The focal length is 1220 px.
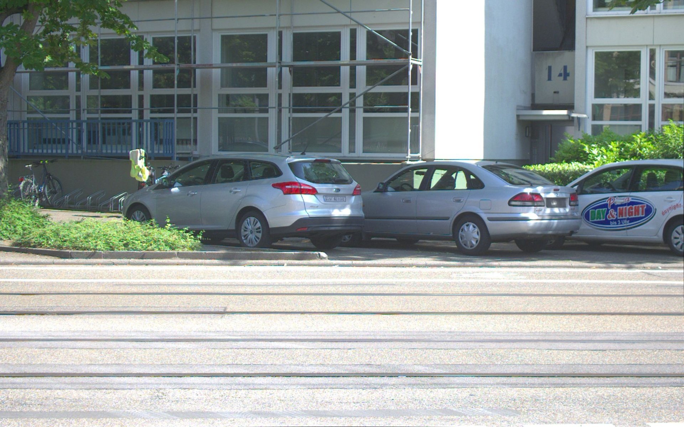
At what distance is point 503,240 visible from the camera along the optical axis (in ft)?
58.9

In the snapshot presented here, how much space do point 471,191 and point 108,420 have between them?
11844 mm

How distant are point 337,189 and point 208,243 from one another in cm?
210

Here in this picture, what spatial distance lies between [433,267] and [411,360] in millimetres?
7782

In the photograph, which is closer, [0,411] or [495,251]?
[0,411]

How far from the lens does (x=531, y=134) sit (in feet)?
107

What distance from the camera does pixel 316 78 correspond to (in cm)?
3291

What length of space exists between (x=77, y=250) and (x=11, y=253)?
3.97ft

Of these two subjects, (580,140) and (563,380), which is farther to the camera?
(580,140)

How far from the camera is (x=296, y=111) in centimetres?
2771

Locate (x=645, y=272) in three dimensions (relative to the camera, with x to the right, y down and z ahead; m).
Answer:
(4.06, 0.84, 16.20)

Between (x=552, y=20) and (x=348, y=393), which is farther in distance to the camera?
(x=552, y=20)

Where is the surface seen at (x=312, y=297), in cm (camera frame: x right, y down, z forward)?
(-27, 90, 1252)

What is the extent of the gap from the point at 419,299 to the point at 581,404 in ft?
16.8

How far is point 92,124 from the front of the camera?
91.7 feet

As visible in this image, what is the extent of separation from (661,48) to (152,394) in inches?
1016

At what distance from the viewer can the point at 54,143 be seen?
3092 cm

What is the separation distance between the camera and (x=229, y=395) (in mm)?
7754

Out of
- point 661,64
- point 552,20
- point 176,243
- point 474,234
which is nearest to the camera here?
point 176,243

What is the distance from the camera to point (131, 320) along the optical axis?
10.8 metres

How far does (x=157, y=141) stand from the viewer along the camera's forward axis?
1150 inches

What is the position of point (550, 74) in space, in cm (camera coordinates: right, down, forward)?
(572, -364, 3315)

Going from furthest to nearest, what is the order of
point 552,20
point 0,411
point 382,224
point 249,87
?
point 552,20, point 249,87, point 382,224, point 0,411
